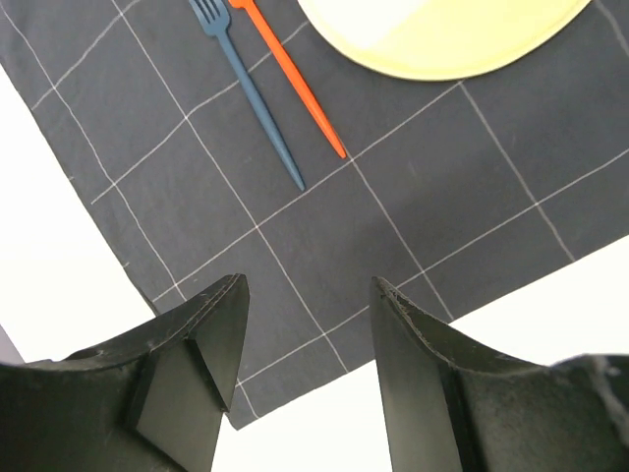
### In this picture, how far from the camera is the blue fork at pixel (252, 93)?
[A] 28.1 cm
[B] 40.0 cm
A

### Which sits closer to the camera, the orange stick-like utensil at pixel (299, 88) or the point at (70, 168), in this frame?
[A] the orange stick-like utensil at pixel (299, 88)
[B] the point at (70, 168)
A

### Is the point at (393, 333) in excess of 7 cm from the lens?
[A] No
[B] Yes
B

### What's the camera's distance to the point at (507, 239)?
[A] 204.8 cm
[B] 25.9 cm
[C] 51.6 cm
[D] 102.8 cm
B

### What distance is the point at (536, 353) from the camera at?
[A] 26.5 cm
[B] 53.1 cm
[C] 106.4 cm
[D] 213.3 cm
A

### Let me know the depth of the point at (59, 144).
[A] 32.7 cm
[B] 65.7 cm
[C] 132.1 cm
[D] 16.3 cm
A

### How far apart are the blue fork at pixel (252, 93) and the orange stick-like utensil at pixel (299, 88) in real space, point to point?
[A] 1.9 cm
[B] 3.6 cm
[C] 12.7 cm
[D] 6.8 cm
B

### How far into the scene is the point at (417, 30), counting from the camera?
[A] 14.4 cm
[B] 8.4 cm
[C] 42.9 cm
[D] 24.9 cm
D

